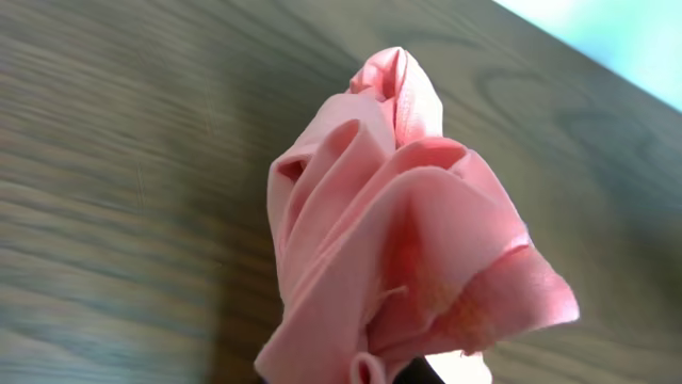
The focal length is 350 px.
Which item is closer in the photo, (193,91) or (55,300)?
(55,300)

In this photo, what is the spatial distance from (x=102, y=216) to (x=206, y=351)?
8.5cm

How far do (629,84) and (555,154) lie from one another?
19.7cm

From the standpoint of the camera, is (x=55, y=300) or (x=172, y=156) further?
(x=172, y=156)

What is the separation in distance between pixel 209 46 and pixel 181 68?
0.02m

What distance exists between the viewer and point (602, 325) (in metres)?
0.30

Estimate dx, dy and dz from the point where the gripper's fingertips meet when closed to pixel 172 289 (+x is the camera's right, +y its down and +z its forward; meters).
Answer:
(-0.086, 0.015, 0.079)

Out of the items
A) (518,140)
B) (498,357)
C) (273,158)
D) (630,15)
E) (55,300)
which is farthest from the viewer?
(630,15)

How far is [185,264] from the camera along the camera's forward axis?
17.9cm

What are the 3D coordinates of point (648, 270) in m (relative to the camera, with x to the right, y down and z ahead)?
(0.308, 0.079, 0.346)

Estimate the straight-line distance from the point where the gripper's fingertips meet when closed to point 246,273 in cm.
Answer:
10.9

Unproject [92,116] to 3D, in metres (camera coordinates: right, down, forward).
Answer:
(-0.130, -0.039, 0.177)

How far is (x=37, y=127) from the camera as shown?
0.17 meters

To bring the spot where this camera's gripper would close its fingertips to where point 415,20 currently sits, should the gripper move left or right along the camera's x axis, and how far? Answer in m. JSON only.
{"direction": "right", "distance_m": 0.060}

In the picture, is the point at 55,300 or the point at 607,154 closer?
the point at 55,300

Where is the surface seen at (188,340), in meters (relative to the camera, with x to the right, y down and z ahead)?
(-0.078, 0.074, 0.172)

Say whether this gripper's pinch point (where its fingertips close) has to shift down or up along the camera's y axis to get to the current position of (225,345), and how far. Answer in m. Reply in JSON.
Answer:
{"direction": "down", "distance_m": 0.045}

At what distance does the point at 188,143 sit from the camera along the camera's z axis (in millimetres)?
193

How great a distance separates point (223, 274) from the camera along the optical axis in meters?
0.18

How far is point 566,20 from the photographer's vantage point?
0.36 m

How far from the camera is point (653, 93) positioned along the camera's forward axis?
0.43 meters

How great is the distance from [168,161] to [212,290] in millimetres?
73

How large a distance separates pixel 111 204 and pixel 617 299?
1.335ft

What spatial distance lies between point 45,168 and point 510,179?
0.31m

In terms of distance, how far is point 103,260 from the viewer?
0.17 metres

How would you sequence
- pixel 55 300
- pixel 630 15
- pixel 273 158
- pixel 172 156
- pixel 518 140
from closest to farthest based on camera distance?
pixel 55 300
pixel 172 156
pixel 273 158
pixel 518 140
pixel 630 15

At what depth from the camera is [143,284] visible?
0.17m
